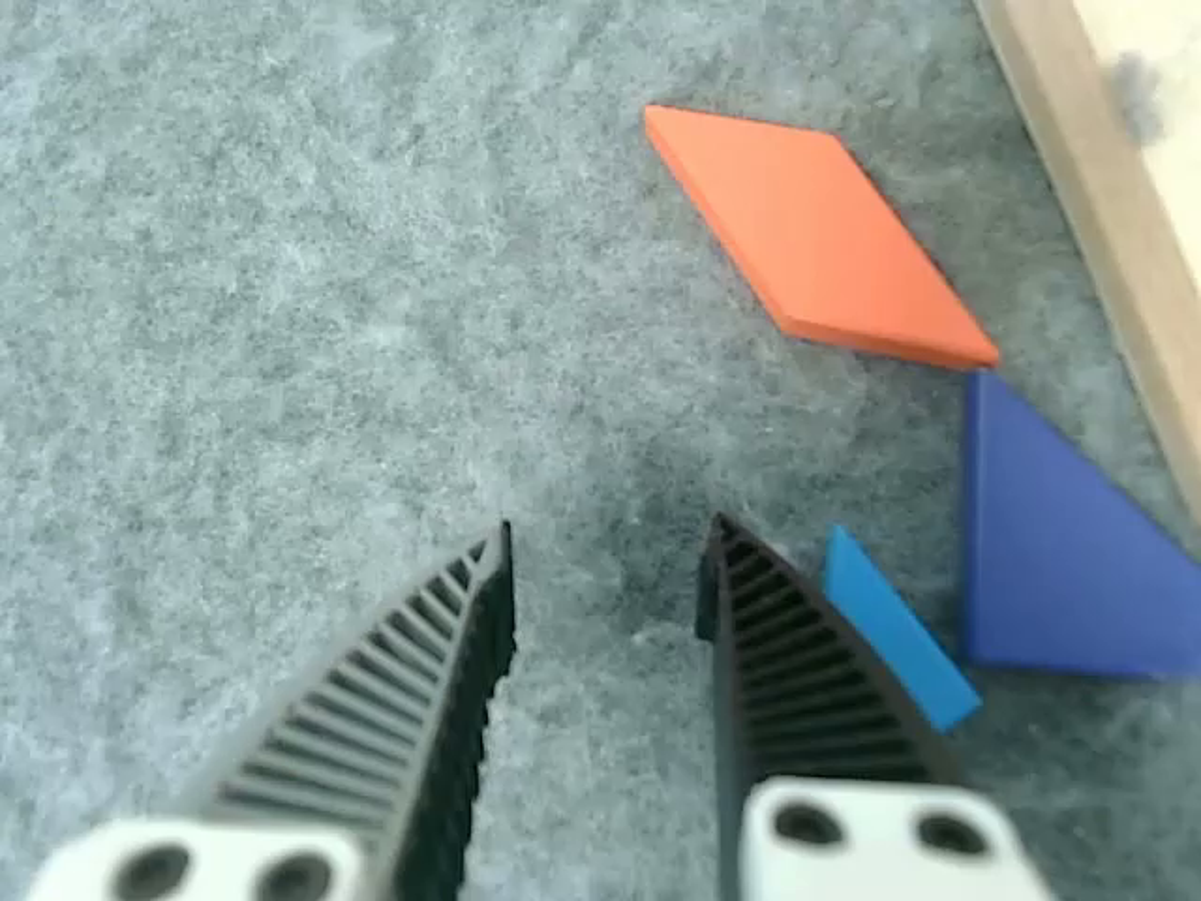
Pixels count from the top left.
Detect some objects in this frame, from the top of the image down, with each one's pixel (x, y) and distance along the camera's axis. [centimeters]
wooden tray: [1108, 92], 13.8 cm
orange parallelogram block: [813, 237], 14.4 cm
dark blue triangle block: [1064, 571], 12.9 cm
dark blue triangle block: [854, 586], 13.5 cm

